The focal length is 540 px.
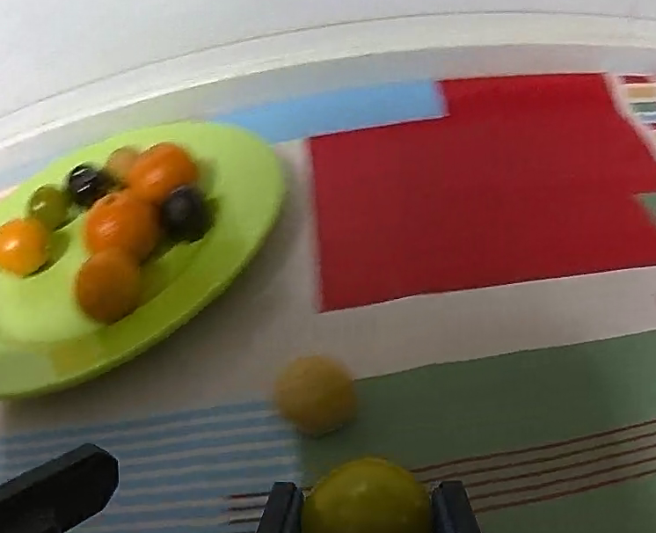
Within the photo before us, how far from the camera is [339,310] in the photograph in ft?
0.728

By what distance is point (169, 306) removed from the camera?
21.6 centimetres

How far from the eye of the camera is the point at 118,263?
22.3 centimetres

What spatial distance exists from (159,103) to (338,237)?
177 millimetres

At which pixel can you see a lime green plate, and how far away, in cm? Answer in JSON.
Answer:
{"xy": [235, 250], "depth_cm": 23.5}

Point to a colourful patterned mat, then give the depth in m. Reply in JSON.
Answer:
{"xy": [492, 206], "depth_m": 0.261}

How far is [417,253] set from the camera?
241 mm

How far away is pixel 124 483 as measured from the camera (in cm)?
17.4

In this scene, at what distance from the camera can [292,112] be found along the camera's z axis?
34.5 cm

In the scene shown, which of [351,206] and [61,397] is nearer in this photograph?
[61,397]

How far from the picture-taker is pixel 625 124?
1.008ft

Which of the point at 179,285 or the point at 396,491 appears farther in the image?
the point at 179,285

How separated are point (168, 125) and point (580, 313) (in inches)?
10.95

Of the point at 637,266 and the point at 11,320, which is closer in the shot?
the point at 637,266

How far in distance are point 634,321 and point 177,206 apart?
8.39 inches

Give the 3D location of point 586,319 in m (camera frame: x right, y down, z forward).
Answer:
(0.104, 0.019, 0.200)

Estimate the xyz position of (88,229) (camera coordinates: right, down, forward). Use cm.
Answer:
(-11.7, -2.1, 24.6)

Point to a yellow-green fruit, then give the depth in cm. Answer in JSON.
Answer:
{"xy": [367, 520], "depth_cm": 9.8}

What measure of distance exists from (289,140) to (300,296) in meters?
0.139

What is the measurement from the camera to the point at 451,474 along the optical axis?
0.160 metres

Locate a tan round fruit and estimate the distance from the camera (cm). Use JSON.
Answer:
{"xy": [314, 395], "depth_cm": 16.8}
